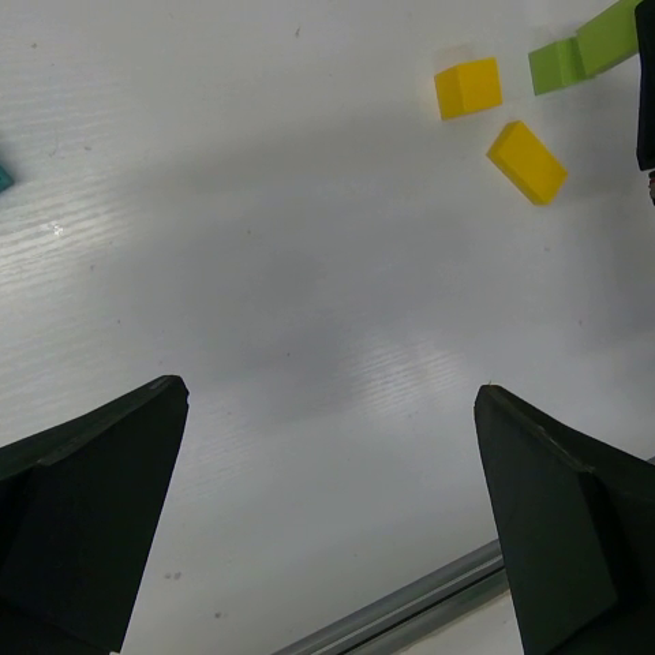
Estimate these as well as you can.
Seen from the wrist camera, if the arm fetches the light green block at [557, 67] and brings it back to the gripper's starting point, is the trip out a move to the left?
=> no
To come at the light green block at [557, 67] from its side facing away from the gripper, should you approach it from its left or right, in the camera's view?
=> right
Would rotating the camera to the right push the yellow block at [517, 153] further from the centre of view?
=> no
If the camera pans steadily, which direction, left or right, keeps the yellow block at [517, 153] in view the longest?
=> right
